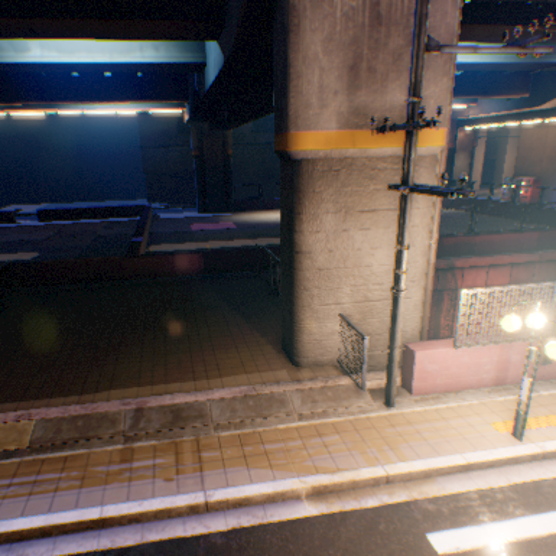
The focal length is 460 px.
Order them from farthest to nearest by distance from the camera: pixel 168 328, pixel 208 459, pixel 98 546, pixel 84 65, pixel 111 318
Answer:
pixel 84 65
pixel 111 318
pixel 168 328
pixel 208 459
pixel 98 546

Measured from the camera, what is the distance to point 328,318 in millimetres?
10170

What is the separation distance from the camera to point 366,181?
963 centimetres

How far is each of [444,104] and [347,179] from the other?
2346 mm

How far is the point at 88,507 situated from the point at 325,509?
136 inches

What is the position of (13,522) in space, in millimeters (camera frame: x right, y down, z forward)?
(-3704, 3415, 5948)

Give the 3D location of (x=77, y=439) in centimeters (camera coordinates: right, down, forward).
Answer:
(-357, 288, 776)

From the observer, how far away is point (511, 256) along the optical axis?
2140cm

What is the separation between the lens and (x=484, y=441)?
311 inches

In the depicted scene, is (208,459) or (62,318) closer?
(208,459)

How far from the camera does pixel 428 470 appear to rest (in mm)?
7186

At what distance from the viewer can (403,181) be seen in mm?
7934

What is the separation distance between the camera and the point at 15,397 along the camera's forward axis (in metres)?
9.02

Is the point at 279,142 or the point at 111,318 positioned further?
the point at 111,318

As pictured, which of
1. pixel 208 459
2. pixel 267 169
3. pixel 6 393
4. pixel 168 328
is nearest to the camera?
pixel 208 459

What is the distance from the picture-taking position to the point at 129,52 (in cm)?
1662

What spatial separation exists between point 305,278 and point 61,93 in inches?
905

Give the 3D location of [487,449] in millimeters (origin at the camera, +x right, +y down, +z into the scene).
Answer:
(3478, 2889, 7650)

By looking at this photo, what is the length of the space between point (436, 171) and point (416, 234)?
1465 mm

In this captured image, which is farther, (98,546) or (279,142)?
(279,142)

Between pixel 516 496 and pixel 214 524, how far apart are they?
454 centimetres

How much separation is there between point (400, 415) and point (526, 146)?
40402 mm

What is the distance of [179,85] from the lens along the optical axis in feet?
90.3
